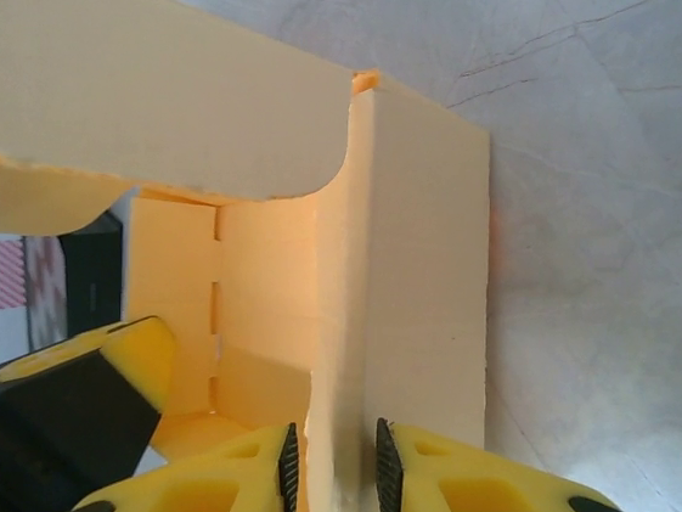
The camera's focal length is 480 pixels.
(1) How far is it from the surface at <537, 83> over to the surface at <294, 159>? Use a full sentence.
Solution: The surface at <294, 159> lies at a distance from the surface at <537, 83> of about 6.5 centimetres.
(2) When you look at this picture and think about how far things are from the camera, which would you say is nearer, the surface at <294, 159> or the surface at <268, 324>? Use a full sentence.
Solution: Between the surface at <268, 324> and the surface at <294, 159>, the nearer to the camera turns out to be the surface at <294, 159>.
(3) How far is the surface at <129, 499> from me, looking through this camera? Use a full sentence.
Solution: The surface at <129, 499> sits 6.2 centimetres from the camera.
(4) what is the distance from camera to the surface at <276, 16> minus the distance to the surface at <537, 83>
Use a full sentence.
Solution: The distance from the camera to the surface at <276, 16> exceeds that to the surface at <537, 83> by 7.4 centimetres.
(5) From where the camera stands, is the surface at <309, 266> or the surface at <240, 76> closer? Use a full sentence.
Solution: Between the surface at <309, 266> and the surface at <240, 76>, the lens is nearest to the surface at <240, 76>.
(6) Not the pixel distance, the real one: how far is the surface at <240, 76> from the surface at <268, 324>? Use a full sentence.
Solution: The surface at <240, 76> and the surface at <268, 324> are 12.8 centimetres apart.
(7) need distance the surface at <309, 266> to the surface at <276, 16>
Use a full sentence.
Solution: Measured in 3D, the distance from the surface at <309, 266> to the surface at <276, 16> is 9.9 centimetres.
